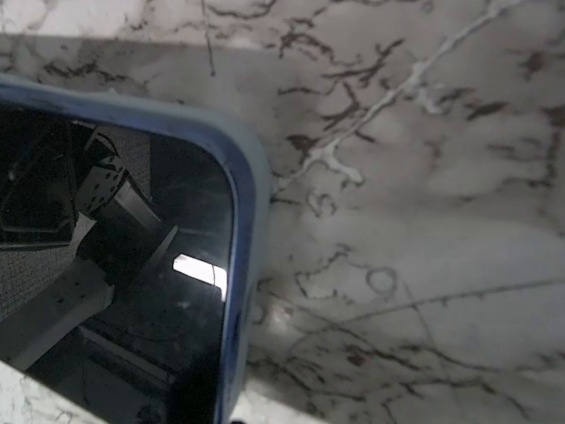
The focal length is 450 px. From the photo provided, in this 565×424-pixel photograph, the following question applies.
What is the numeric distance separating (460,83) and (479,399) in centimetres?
5.7

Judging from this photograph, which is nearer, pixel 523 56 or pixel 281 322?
pixel 523 56

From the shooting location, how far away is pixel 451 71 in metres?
0.082

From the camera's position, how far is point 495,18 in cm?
7.9

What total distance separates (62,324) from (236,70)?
0.230 feet

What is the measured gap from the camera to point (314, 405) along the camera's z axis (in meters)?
0.106

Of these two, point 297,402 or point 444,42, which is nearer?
point 444,42

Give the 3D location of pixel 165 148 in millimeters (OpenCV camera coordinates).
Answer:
(-23, -12, 84)

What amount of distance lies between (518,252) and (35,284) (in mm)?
103

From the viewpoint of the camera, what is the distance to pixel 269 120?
0.091 meters

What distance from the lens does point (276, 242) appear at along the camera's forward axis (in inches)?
3.86

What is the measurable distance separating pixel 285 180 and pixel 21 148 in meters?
0.060

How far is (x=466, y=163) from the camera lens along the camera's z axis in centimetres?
8.5

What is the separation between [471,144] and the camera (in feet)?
0.277

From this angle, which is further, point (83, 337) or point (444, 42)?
point (83, 337)

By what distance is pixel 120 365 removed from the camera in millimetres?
100

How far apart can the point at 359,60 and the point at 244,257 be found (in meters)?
0.041

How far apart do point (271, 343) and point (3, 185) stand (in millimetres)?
72

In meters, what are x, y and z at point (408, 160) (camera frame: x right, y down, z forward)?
(0.022, -0.009, 0.087)

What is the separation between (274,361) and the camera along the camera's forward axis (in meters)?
0.106

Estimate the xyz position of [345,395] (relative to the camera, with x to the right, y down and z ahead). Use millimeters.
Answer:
(13, 37, 104)
